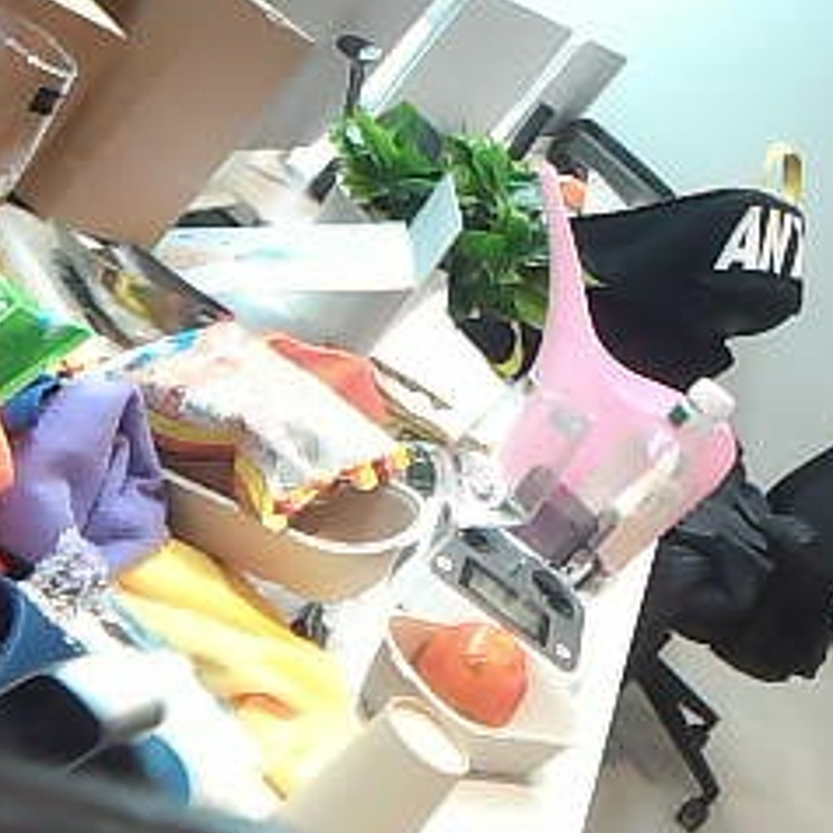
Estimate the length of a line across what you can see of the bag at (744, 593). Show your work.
Real span ≈ 32.9 cm
Edges: (714, 653), (785, 516)
Span in the image = √((785 − 714)² + (653 − 516)²) = 154 px
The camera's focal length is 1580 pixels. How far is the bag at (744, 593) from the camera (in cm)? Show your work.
Distance = focal length × real span ÷ span in the image = 1580 × 32.9 ÷ 154 = 337.5 cm
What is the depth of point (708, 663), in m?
4.20
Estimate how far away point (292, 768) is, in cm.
87.5
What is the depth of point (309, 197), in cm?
217.3
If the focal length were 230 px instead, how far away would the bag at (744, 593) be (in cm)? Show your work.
Distance = focal length × real span ÷ span in the image = 230 × 32.9 ÷ 154 = 49.1 cm
